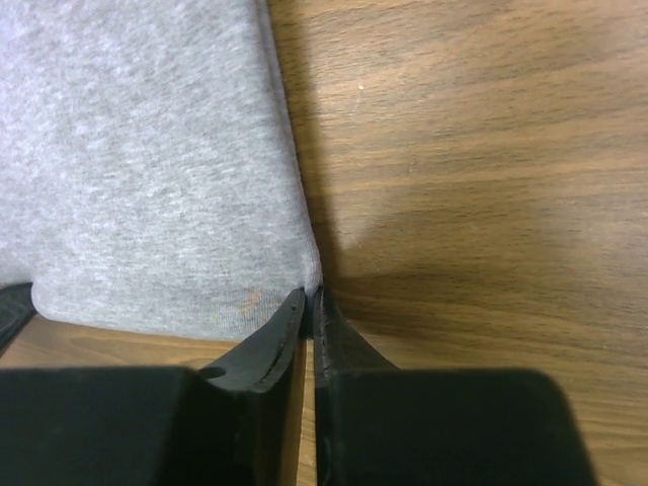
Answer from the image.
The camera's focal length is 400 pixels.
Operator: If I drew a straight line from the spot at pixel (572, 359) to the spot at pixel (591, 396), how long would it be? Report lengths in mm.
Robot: 13 millimetres
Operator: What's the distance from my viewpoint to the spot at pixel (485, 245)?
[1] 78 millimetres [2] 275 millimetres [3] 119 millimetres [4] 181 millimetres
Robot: [3] 119 millimetres
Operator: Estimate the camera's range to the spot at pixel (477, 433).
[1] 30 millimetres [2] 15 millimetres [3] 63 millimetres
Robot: [1] 30 millimetres
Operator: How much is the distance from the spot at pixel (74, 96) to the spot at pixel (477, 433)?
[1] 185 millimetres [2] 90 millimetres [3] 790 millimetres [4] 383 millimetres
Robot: [1] 185 millimetres
